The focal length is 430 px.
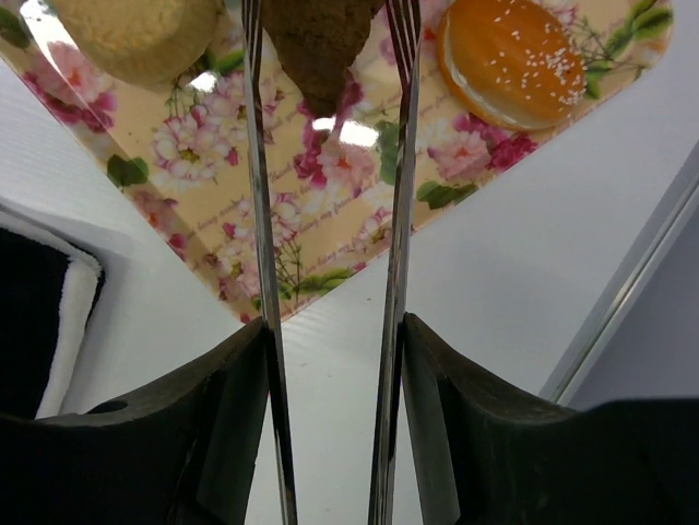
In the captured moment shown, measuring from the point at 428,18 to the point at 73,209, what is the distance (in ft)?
0.702

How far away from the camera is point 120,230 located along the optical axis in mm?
239

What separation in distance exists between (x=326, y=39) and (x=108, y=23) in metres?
0.089

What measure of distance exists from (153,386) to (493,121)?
209 mm

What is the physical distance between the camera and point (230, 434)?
0.093 metres

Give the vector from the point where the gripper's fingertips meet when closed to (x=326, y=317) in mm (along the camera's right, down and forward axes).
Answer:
(-11, 14, 126)

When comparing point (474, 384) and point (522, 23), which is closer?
point (474, 384)

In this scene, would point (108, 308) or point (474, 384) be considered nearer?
point (474, 384)

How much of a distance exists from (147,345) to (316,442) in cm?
13.3

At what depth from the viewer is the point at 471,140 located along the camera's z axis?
248 mm

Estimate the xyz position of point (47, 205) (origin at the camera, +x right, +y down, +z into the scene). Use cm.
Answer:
(-16.3, -3.2, 22.9)

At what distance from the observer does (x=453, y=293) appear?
282 millimetres

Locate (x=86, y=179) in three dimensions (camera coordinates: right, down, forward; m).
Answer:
(-0.141, -0.046, 0.228)

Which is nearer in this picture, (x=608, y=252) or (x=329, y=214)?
(x=329, y=214)

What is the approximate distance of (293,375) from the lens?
11.24 inches

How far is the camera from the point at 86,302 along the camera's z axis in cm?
22.6

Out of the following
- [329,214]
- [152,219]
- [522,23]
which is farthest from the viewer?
[329,214]

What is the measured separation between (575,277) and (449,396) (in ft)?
0.830

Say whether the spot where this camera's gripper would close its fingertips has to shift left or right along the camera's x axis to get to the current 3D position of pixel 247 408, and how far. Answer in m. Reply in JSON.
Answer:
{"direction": "left", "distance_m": 0.021}

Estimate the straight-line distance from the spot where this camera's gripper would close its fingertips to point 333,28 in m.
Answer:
0.128

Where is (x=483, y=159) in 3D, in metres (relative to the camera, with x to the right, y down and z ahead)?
(0.077, -0.062, 0.251)

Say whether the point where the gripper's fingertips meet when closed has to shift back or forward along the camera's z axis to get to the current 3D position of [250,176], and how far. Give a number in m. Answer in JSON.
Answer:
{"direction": "forward", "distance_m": 0.087}

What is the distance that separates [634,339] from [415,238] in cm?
19.0

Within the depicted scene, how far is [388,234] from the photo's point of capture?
255mm

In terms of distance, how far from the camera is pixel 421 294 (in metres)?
0.279

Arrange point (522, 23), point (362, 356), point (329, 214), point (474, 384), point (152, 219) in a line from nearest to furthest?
point (474, 384) < point (522, 23) < point (152, 219) < point (329, 214) < point (362, 356)

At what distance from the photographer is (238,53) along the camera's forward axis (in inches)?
8.48
